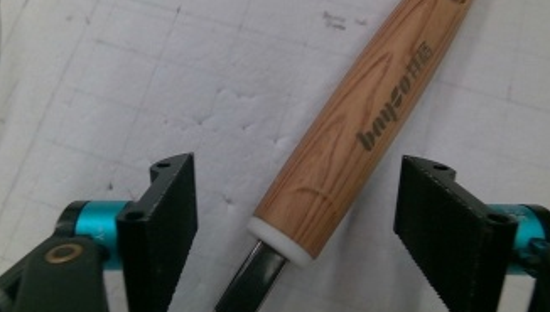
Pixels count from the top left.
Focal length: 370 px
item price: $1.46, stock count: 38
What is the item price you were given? $1.46
Under 8 cm from the camera, pixel (x=500, y=129)? No.
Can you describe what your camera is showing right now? A utensil or tool with a brown wood-grain handle, a white collar and a dark shaft lies on a marked white surface between two black gripper jaws with teal parts.
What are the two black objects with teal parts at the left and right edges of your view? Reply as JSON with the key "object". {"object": "gripper jaws"}
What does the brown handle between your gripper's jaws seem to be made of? Wood, or a wood-look material
